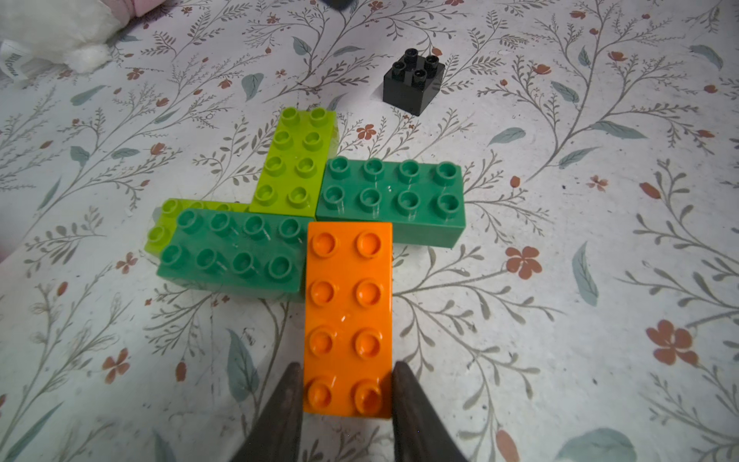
Please check if the fingers are aligned to the orange brick near (347, 305) within 1 centimeter.
No.

